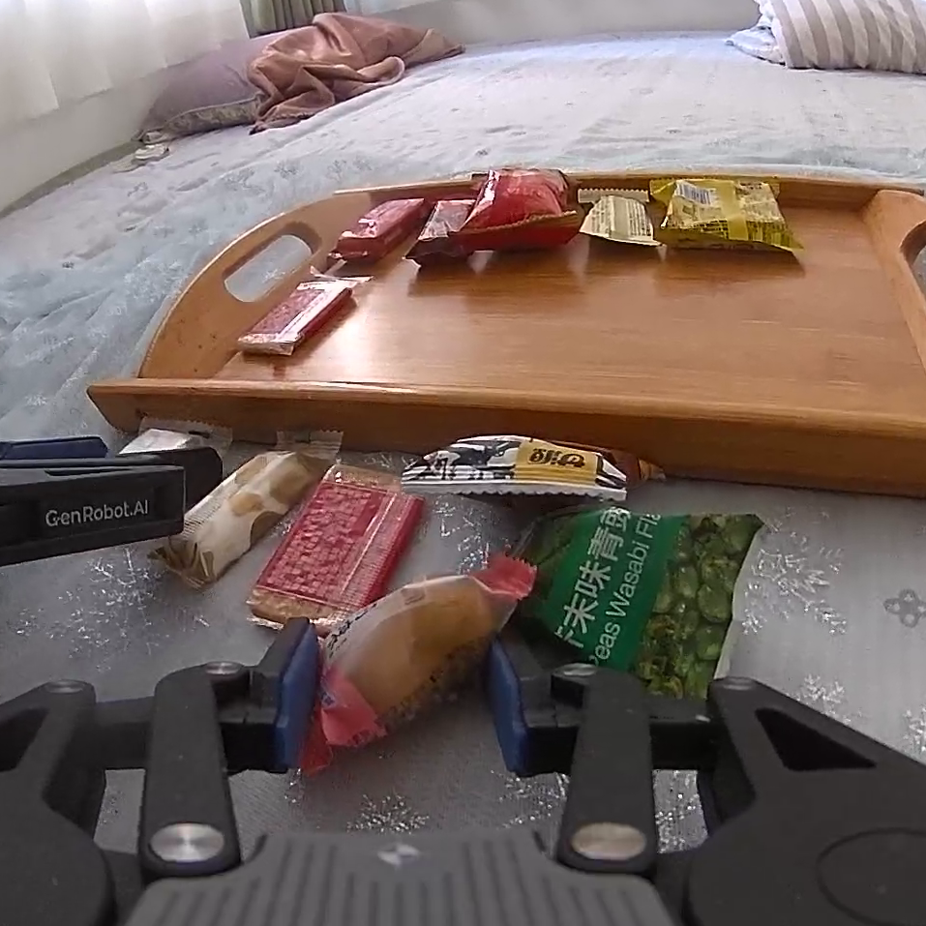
Q: Is a rightward sweep from the image centre the one that risks meeting the pale nougat bar?
A: No
Q: From which side of the photo should a sideways-moving cover start so that the black-and-white packet seen at (x=522, y=464) stays visible longer than the pale nougat bar, right or left?
A: Left
Q: In a re-render with exponential distance fog, which would show stronger contrast, the red-ended wrapper or the red flat packet seen at (x=341, y=556)?
A: The red-ended wrapper
Q: Suppose both were swapped for identical balls at the same spots. Which ball would appear larger, the pale nougat bar or the red-ended wrapper?
A: The red-ended wrapper
Q: If the photo were rotated a quarter turn counterclockwise, would the green wasabi pea bag seen at (x=642, y=601) end up nearer the bottom or top?
A: Top
Q: Working left-to-right across the frame, which of the black-and-white packet seen at (x=522, y=464) and the red flat packet seen at (x=341, y=556) gets handled last, the red flat packet seen at (x=341, y=556) or the black-and-white packet seen at (x=522, y=464)?
A: The black-and-white packet
